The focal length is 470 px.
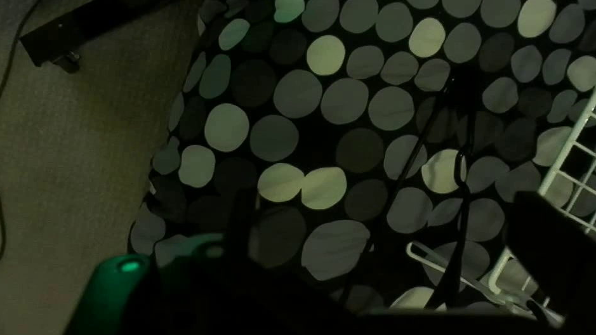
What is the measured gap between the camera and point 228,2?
1.816ft

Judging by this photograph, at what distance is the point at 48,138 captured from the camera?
3.898ft

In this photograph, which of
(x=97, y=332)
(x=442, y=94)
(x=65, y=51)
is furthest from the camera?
(x=65, y=51)

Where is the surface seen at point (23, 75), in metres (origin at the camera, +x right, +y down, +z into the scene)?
(-0.684, -0.229, 1.154)

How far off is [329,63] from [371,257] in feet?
0.755

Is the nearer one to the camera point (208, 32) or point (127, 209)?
point (208, 32)

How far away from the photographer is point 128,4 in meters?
0.967

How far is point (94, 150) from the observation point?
1206 millimetres

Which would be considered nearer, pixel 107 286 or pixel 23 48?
pixel 107 286

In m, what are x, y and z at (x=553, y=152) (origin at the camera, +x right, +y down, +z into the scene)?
(0.303, -0.018, 0.555)

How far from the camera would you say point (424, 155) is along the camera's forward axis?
0.526 meters

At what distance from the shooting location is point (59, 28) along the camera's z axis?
1.041 meters

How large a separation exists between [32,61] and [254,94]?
0.903 m

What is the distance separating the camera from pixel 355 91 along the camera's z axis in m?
0.514

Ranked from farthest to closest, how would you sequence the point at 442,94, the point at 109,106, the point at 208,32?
the point at 109,106 > the point at 208,32 > the point at 442,94

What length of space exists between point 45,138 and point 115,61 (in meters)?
0.269

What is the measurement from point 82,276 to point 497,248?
1094 millimetres

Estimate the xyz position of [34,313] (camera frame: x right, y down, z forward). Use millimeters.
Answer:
(-709, 394, 1259)

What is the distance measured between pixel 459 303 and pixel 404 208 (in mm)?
156

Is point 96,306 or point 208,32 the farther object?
point 208,32

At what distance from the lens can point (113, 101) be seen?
1.188 meters

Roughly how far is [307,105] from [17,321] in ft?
3.836

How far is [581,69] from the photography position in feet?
1.789
